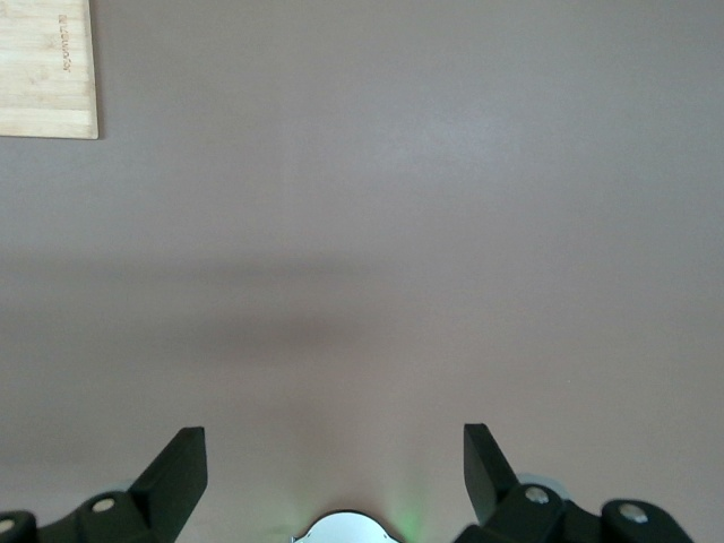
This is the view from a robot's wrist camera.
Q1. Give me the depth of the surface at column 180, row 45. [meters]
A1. 0.590 m.

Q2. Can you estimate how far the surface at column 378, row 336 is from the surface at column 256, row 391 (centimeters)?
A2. 21.2 cm.

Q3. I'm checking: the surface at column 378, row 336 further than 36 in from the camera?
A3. No.

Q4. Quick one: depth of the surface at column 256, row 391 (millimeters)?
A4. 683 mm.

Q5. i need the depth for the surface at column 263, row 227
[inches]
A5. 24.9 in.

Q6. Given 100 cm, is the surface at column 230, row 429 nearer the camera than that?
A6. Yes.

